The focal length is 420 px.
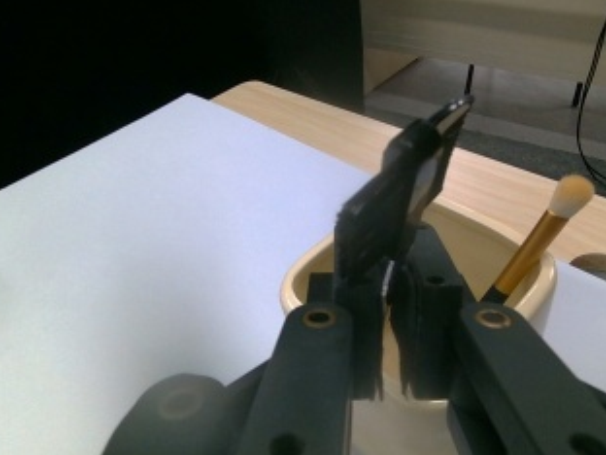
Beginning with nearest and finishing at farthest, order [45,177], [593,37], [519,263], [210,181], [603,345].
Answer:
[519,263], [603,345], [210,181], [45,177], [593,37]

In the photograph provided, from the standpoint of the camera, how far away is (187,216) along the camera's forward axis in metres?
0.391

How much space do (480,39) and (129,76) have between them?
105.3 cm

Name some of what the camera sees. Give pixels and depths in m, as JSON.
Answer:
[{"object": "dark brush", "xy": [403, 191], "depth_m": 0.073}]

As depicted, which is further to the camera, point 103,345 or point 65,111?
point 65,111

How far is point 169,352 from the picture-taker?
0.939 feet

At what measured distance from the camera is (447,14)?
4.355 feet

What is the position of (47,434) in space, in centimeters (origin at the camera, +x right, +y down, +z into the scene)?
(-15.1, 12.3, 26.4)

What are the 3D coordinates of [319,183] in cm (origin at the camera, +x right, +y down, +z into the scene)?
(1.6, -4.0, 38.4)

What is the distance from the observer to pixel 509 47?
1240mm

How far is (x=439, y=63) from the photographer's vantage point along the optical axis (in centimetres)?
191.3

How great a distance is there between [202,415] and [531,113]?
172.7cm

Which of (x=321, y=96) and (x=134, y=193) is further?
(x=321, y=96)

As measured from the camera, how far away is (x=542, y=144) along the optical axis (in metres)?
1.350

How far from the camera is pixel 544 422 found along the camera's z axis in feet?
0.154

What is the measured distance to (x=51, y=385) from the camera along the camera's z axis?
0.949 ft

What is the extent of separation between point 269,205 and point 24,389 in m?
0.215

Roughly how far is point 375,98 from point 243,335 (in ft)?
5.574
